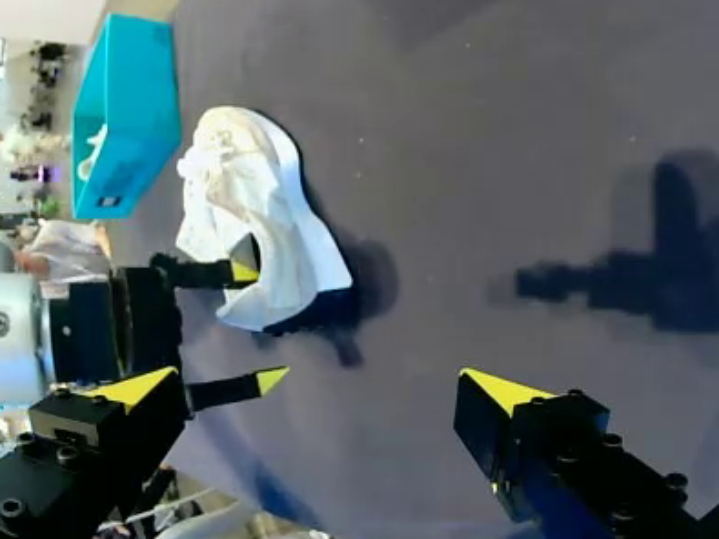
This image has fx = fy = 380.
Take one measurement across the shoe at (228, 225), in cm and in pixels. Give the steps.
Actual size ≈ 14.7 cm
Edges: (177, 248), (304, 193)
Apparent size = √((304 − 177)² + (248 − 193)²) = 138 px
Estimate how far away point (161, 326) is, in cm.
20.4
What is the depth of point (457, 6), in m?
0.265
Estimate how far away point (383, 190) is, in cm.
33.6
